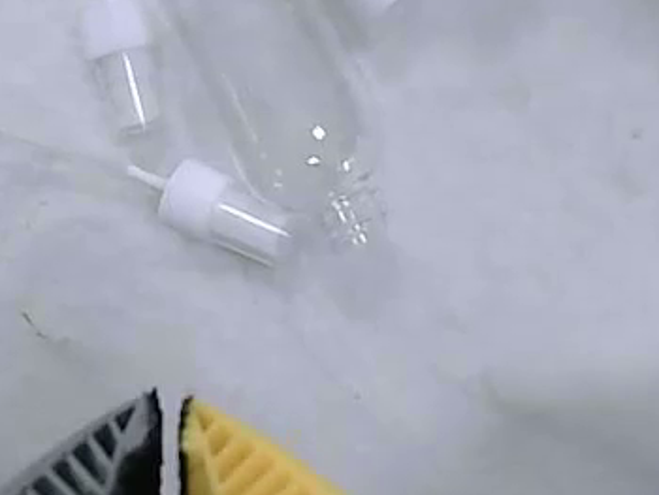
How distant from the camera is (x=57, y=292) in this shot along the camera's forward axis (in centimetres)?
31.5

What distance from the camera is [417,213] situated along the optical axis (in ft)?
0.860

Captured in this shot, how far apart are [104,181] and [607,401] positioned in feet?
0.593

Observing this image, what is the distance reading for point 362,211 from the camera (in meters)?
0.268

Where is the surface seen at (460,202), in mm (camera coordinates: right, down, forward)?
(38, -13, 257)

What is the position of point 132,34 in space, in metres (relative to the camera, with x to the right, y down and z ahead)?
(-0.067, -0.073, 0.290)

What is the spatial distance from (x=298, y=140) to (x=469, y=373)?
90 millimetres

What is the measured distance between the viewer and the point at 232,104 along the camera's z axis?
0.915ft

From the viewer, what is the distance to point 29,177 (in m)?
0.314

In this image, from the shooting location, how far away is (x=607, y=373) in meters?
0.247

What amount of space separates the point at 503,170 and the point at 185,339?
0.122 meters

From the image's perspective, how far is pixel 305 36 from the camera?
26.7 cm

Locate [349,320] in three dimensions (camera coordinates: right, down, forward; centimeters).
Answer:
(0.6, 2.3, 27.3)

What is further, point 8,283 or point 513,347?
point 8,283

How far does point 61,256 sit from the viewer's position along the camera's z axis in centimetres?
31.3

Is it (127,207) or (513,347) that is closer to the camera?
(513,347)

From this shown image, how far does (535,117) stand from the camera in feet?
0.813

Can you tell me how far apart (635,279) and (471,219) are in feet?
0.153

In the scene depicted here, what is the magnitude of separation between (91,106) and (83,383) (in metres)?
0.104

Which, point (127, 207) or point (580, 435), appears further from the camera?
point (127, 207)

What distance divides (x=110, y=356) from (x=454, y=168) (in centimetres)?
14.4
